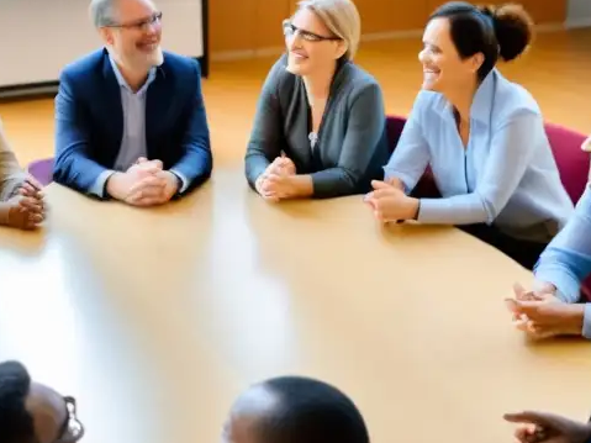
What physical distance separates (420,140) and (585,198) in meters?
0.70

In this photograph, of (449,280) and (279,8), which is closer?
(449,280)

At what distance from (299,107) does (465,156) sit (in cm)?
59

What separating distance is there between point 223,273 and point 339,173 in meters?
0.80

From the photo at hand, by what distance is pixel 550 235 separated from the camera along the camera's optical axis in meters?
3.49

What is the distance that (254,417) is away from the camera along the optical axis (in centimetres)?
153

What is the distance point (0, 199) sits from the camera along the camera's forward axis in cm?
361

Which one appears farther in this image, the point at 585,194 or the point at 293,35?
the point at 293,35

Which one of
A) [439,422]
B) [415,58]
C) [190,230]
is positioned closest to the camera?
[439,422]

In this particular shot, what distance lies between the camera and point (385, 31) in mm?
9187

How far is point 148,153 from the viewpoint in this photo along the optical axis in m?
3.91

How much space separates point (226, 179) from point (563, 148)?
3.38ft

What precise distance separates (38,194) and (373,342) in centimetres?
126

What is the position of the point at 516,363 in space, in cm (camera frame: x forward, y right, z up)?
(248, 45, -29)

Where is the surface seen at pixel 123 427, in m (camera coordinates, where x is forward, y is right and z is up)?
(2.17, -0.32, -0.38)

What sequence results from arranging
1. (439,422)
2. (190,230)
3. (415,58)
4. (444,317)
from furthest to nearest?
(415,58) → (190,230) → (444,317) → (439,422)

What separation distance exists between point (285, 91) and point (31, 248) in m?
1.12

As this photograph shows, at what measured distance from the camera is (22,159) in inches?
247

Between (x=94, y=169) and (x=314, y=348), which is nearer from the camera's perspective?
(x=314, y=348)

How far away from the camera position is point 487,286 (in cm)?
287

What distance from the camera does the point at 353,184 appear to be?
11.9ft

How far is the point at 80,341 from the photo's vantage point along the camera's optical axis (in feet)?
8.23

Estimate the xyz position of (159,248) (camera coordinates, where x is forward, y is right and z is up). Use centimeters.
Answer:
(308, -35, -7)
